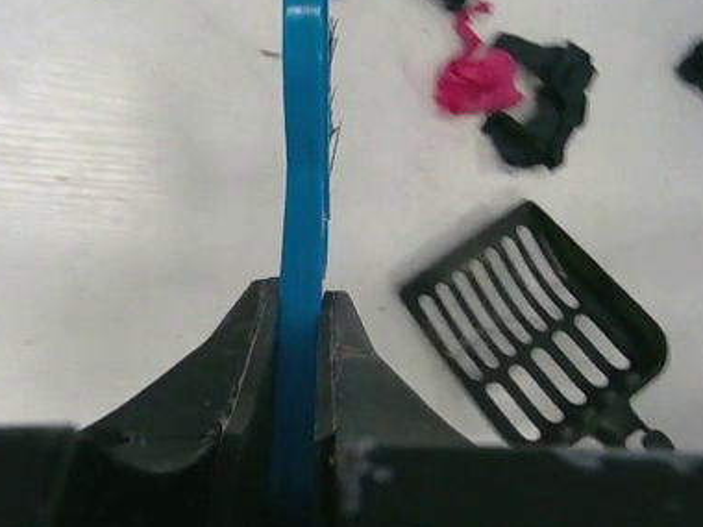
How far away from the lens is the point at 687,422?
1.568 ft

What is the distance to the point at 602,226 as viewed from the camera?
1.475 feet

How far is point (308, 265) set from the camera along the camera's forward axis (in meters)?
0.134

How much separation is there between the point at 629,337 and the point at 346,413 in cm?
34.4

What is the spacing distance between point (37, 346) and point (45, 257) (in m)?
0.043

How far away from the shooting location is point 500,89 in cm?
40.3

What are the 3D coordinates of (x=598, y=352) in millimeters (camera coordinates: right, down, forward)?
(138, 49, 416)

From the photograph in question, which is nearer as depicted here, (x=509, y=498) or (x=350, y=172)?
(x=509, y=498)

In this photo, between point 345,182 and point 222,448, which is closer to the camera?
point 222,448

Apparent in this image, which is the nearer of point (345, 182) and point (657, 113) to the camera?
point (345, 182)

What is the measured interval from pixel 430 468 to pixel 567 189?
1.400ft

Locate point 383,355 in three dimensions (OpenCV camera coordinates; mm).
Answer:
(18, 51, 407)

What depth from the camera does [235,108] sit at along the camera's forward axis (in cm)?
37.2

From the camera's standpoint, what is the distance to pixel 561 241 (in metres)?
0.413

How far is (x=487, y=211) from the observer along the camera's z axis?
0.423m

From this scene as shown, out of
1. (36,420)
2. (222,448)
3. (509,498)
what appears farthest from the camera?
(36,420)

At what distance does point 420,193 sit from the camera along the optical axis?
16.09 inches

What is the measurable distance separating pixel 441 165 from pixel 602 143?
11.0cm

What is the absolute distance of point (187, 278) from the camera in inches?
14.52

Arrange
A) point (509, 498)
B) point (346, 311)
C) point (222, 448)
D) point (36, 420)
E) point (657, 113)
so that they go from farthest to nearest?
point (657, 113)
point (36, 420)
point (346, 311)
point (222, 448)
point (509, 498)

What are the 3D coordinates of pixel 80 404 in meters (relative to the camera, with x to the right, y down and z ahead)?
(-0.133, 0.069, 0.355)

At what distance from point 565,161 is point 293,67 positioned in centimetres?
33.4

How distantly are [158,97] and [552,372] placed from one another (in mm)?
273
